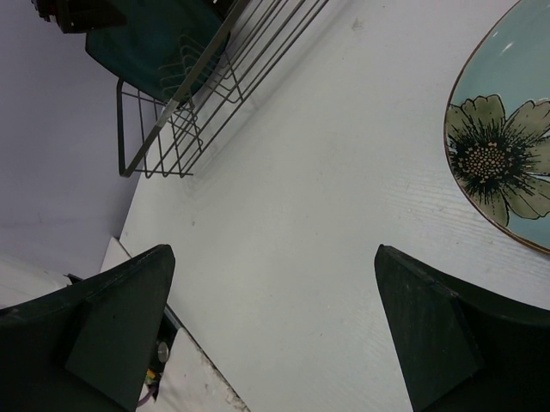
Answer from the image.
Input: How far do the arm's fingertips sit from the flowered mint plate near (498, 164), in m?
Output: 0.184
